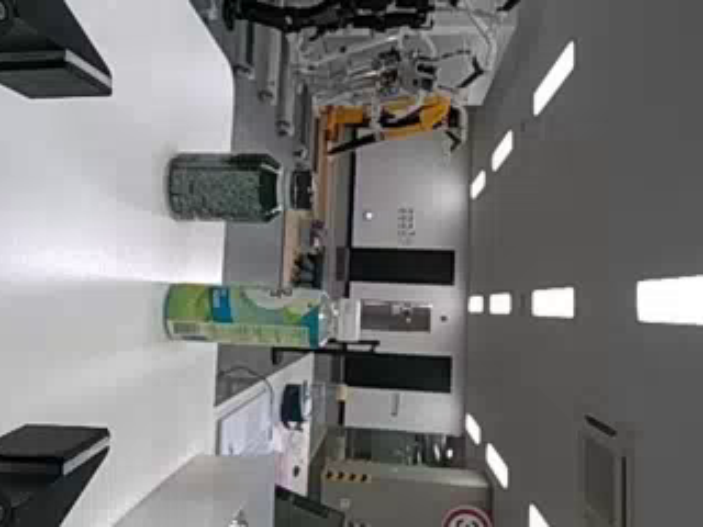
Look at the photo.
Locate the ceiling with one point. (550,438)
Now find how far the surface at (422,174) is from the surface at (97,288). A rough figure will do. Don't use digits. one thousand seventy-one centimetres
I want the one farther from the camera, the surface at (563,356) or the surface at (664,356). the surface at (563,356)
